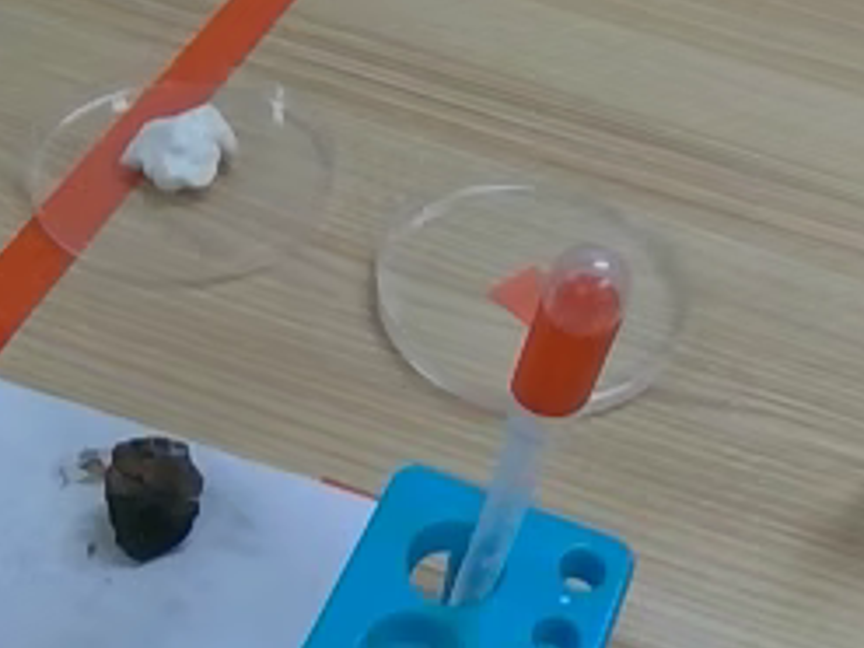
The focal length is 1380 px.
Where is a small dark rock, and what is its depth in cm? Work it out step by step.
Position in the image: (152, 478)
Edge pixels: (147, 437), (161, 552)
Size in pixels = √((161 - 147)² + (552 - 437)²) = 116 px
Physical size ≈ 2.8 cm
Depth = focal length · physical size / size in pixels = 1380 · 2.8 / 116 = 33.3 cm
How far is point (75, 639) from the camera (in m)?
0.319
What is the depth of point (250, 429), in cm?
36.5
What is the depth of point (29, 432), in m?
0.354
